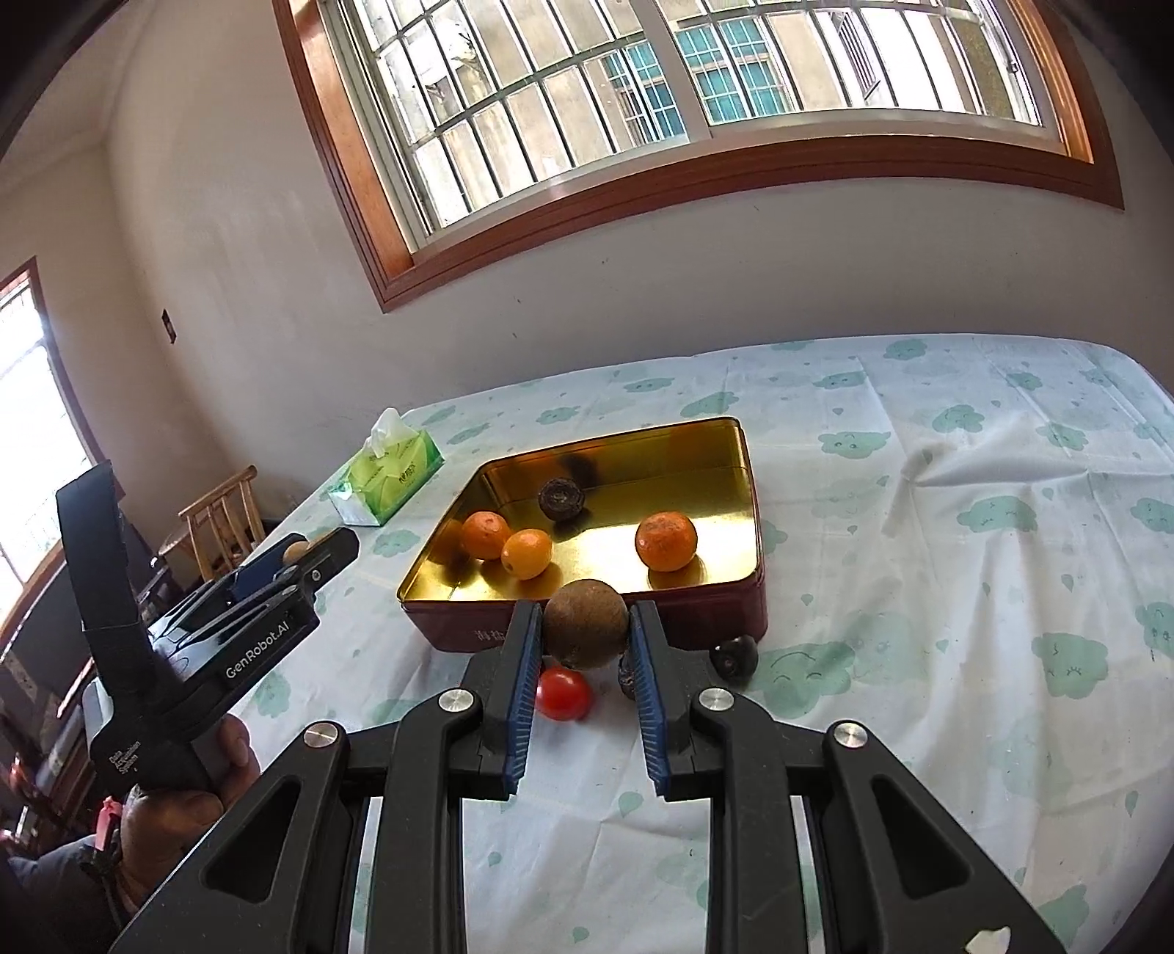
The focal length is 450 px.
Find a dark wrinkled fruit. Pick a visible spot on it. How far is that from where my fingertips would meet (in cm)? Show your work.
Where the fingertips would meet: at (589, 624), depth ≈ 12.9 cm
Dark wrinkled fruit: at (560, 498), depth ≈ 37.6 cm
Forward = object depth − fingertip depth = 37.6 − 12.9 = 24.7 cm
Right of the fingertips ≈ -2.2 cm
Down from the fingertips ≈ -3.8 cm
Distance = √(forward² + right² + down²) = √(24.7² + (-2.2)² + (-3.8)²) = 25.1 cm
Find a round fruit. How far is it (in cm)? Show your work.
Pixel: (666, 538)
Opposite edges: (635, 541), (697, 541)
Size in the image = 697 − 635 = 62 px
Real size ≈ 4.0 cm
Distance from the camera = focal length × real size / size in the image = 450 × 4.0 / 62 = 29.0 cm
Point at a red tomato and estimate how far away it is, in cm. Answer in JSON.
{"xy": [564, 697], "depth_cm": 22.0}
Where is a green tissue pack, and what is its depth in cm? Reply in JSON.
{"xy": [397, 459], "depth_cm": 52.8}
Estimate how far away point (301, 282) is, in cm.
97.5
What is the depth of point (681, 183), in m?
0.548
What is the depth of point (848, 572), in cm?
24.2
